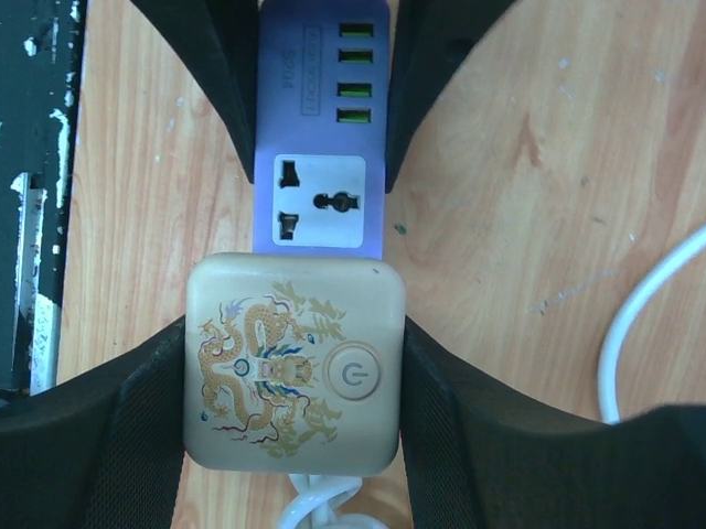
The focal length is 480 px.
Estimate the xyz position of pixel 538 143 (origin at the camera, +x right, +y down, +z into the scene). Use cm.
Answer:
(8.1, -5.3, 21.4)

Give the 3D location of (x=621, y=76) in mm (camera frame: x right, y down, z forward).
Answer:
(115, -81, 211)

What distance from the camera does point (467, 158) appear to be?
215 millimetres

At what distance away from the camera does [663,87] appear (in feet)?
0.696

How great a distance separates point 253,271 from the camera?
117 millimetres

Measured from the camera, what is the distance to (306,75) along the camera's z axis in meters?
0.171

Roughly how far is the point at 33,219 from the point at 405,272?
0.179 m

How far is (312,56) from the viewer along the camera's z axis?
0.558 ft

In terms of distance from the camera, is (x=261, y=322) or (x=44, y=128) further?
(x=44, y=128)

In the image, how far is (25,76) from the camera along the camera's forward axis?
204mm

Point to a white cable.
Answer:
(655,276)

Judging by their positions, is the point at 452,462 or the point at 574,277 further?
the point at 574,277

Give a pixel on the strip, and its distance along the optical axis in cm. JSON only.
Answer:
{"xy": [321, 121], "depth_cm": 17.4}

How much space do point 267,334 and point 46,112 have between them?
174 mm

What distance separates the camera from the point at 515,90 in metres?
0.211

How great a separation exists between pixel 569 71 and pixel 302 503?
0.225m

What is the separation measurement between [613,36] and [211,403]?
0.217 metres

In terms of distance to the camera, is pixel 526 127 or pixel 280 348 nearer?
pixel 280 348

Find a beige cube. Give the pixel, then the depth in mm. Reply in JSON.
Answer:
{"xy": [292, 364], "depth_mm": 117}

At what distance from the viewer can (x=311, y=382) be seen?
4.60 inches
